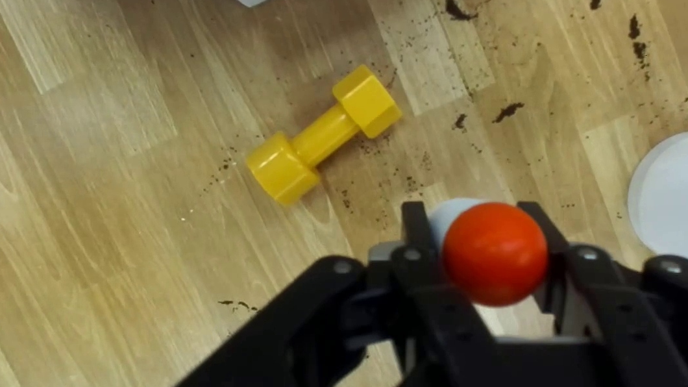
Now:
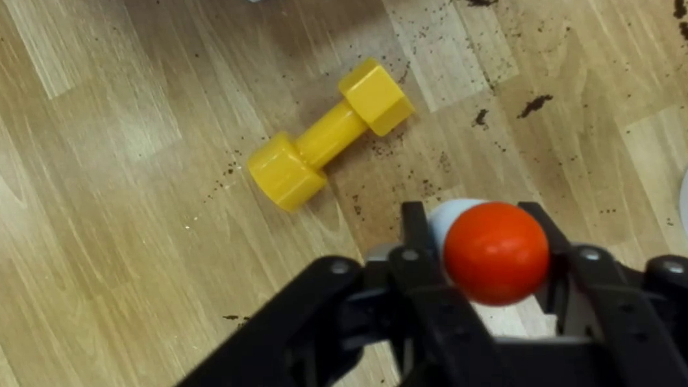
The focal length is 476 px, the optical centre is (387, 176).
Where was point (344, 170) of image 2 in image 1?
[335, 167]
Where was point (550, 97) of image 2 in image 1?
[521, 105]
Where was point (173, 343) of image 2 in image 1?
[169, 328]
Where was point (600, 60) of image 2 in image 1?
[565, 73]
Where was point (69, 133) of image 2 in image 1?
[61, 127]
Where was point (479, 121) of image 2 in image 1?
[459, 124]
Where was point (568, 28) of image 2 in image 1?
[538, 44]
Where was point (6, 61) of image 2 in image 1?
out of view
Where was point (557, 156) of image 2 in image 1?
[526, 157]
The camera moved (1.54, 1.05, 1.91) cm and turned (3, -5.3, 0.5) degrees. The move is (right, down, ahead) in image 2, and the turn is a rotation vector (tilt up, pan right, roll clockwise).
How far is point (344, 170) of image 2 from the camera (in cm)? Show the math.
In image 1: (335, 167)
Lens distortion: small
Corrected for the turn = (335, 167) rotated by (-3, 5.3, -0.5) degrees = (379, 192)
Parallax in x = 379 - 344 = 35 px
Pixels from centre = 379 - 387 = -8 px
Depth = (focal length · move right - pixels from centre · move ahead) / parallax = (476 · 1.54 - (-8) · 1.91) / 35 = (733.04 - (-15.28)) / 35 = 748.32 / 35 = 21.4 cm
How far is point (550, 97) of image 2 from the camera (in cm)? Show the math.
In image 1: (521, 105)
Lens distortion: small
Corrected for the turn = (521, 105) rotated by (-3, 5.3, -0.5) degrees = (568, 127)
Parallax in y = 127 - 97 = 30 px
Pixels from centre = 127 - 176 = -49 px
Depth = (focal length · move down - pixels from centre · move ahead) / parallax = (476 · 1.05 - (-49) · 1.91) / 30 = (499.8 - (-93.59)) / 30 = 593.39 / 30 = 19.8 cm
